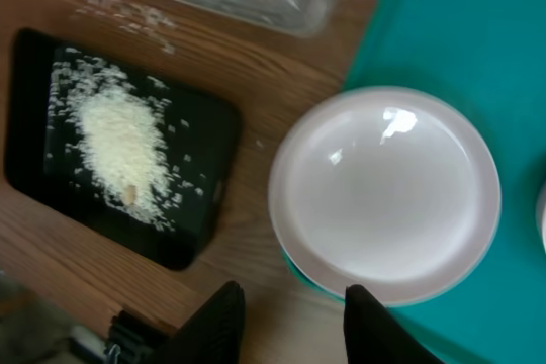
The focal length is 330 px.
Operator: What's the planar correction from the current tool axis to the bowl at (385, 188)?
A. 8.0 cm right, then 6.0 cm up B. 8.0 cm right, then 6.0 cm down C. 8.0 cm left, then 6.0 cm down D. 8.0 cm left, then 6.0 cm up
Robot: B
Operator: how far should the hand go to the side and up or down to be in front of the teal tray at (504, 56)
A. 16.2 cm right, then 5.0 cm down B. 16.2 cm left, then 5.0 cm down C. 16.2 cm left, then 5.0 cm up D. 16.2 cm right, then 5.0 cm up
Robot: D
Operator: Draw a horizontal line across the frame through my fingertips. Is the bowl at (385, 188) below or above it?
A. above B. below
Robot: A
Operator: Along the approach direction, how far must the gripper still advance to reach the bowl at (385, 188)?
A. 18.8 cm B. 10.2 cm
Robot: A
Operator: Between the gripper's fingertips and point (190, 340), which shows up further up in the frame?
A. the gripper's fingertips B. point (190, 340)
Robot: A
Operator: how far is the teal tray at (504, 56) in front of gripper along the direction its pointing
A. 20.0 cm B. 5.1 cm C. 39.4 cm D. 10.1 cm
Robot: A
